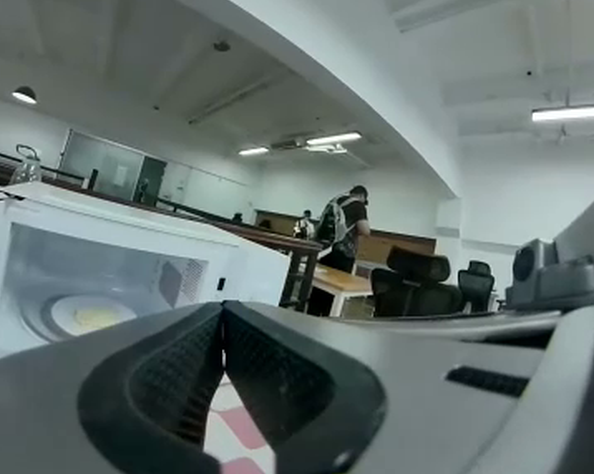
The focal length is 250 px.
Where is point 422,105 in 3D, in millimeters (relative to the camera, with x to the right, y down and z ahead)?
(1558, -1433, 2709)

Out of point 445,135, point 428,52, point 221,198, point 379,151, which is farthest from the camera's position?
point 221,198

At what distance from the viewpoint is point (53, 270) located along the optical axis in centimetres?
38.0

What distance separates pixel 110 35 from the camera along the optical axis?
2.32m

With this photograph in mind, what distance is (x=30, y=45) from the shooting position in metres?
2.00

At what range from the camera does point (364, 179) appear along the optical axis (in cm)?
512.8

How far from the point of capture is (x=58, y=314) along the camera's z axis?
29.0 cm

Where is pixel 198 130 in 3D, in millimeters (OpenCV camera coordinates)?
(-2166, -2407, 4996)

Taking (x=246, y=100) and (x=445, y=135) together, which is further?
(x=246, y=100)

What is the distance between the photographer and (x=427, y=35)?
7.648 ft

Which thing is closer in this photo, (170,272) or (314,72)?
(170,272)

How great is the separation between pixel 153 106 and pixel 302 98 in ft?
10.74

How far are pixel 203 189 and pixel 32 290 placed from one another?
5355 mm

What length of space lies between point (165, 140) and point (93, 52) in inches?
94.35

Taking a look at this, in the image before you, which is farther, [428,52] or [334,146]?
[334,146]

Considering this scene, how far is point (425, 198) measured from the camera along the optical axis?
4.55 m

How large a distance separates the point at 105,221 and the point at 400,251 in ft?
4.74

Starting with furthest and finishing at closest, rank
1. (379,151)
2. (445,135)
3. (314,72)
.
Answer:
(379,151) → (445,135) → (314,72)

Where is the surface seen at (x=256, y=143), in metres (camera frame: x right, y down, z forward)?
(-0.855, -2.110, 5.380)

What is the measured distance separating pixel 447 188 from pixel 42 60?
7777mm

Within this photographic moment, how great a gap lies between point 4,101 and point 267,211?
21.073 ft

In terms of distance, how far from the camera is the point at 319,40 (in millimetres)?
1401

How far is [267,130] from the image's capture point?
17.115 feet
